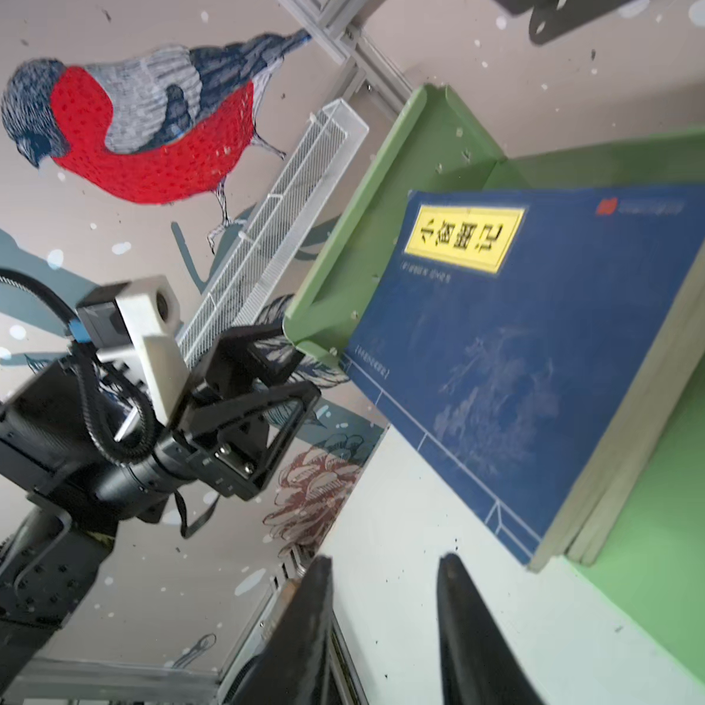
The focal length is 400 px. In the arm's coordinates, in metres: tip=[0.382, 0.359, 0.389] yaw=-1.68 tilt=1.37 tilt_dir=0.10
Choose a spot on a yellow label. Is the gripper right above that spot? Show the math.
Yellow label: pixel (458, 236)
Where the gripper would land: (576, 642)
Error right in the picture: about 0.024 m, ignoring height (the point only appears left of the landing spot because of the viewpoint)
Error up in the picture: about 0.165 m
Picture right, in the arm's axes = (cos(yaw), sin(yaw)) = (cos(-1.68), sin(-1.68)) = (-0.109, -0.994)
Picture up, in the arm's axes = (-sin(yaw), cos(yaw)) = (0.994, -0.109)
Move = error right * picture right + error up * picture up = 0.024 * (-0.109, -0.994) + 0.165 * (0.994, -0.109) = (0.161, -0.042) m
Target = tip + move = (0.382, 0.359) + (0.161, -0.042) = (0.543, 0.317) m
Distance to move = sqrt(0.161^2 + (-0.042)^2) = 0.166 m
Lined up (within 0.02 m)? 0.166 >= 0.02, so no
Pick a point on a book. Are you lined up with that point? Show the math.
Book: pixel (548, 309)
Where the gripper would land: (576, 642)
Error right in the picture: about 0.049 m, ignoring height (the point only appears left of the landing spot because of the viewpoint)
Error up in the picture: about 0.088 m
Picture right, in the arm's axes = (cos(yaw), sin(yaw)) = (cos(-1.68), sin(-1.68)) = (-0.109, -0.994)
Picture up, in the arm's axes = (-sin(yaw), cos(yaw)) = (0.994, -0.109)
Move = error right * picture right + error up * picture up = 0.049 * (-0.109, -0.994) + 0.088 * (0.994, -0.109) = (0.082, -0.058) m
Target = tip + move = (0.382, 0.359) + (0.082, -0.058) = (0.464, 0.301) m
Distance to move = sqrt(0.082^2 + (-0.058)^2) = 0.100 m
Lined up (within 0.02 m)? 0.100 >= 0.02, so no
